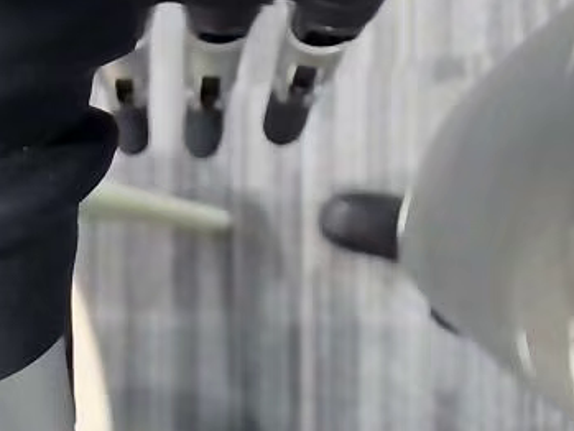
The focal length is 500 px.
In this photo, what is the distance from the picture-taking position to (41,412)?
0.070 m

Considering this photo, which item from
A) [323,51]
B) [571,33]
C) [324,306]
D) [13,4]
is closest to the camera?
[13,4]

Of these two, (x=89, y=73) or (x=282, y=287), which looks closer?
(x=89, y=73)

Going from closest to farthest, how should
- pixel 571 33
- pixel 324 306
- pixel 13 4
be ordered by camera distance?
pixel 13 4
pixel 571 33
pixel 324 306

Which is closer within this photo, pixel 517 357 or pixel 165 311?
pixel 517 357

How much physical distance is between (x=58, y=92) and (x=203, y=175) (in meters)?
0.591

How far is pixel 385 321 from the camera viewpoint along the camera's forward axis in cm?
59.3

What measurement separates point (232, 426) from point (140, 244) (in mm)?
258

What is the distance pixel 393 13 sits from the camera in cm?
60.7

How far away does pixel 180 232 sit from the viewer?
0.634 m

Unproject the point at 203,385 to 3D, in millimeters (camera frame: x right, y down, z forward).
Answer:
(-107, 216, 626)

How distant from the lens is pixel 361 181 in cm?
60.2

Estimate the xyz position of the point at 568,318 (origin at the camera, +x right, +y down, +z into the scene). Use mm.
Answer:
(71, 26, 145)

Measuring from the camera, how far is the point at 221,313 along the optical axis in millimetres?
624

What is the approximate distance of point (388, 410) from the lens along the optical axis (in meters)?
0.595

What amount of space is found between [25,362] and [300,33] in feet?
0.270

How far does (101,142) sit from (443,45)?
59.9 centimetres

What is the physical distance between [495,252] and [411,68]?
0.463 metres

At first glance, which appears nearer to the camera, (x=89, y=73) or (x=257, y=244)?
(x=89, y=73)

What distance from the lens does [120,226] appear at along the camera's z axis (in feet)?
2.132

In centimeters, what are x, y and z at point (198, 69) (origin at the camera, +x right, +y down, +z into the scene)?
(-2.5, -4.2, 13.9)

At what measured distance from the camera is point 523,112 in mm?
170

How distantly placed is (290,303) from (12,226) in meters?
0.572
